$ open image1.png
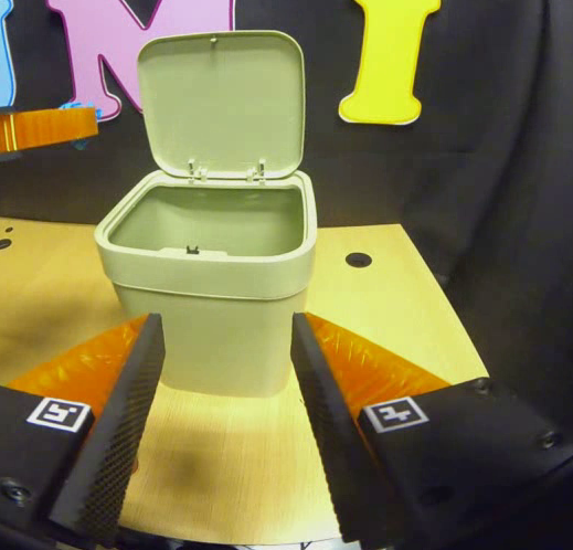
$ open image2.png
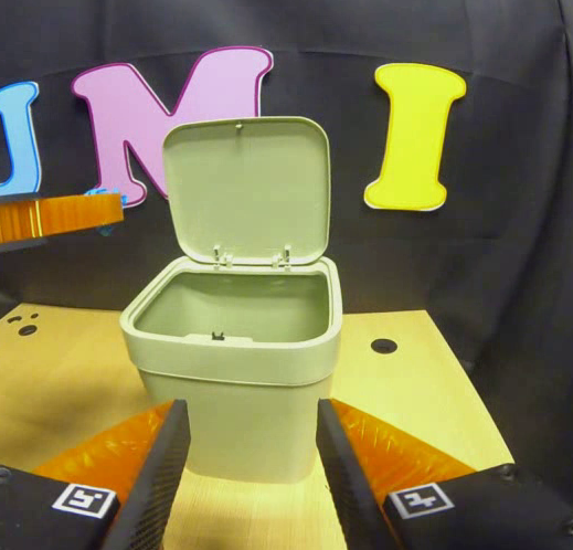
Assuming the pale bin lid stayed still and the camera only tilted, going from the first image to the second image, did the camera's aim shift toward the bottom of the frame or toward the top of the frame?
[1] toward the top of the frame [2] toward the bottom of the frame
[1] toward the top of the frame
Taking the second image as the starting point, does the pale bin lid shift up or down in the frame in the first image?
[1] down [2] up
[2] up
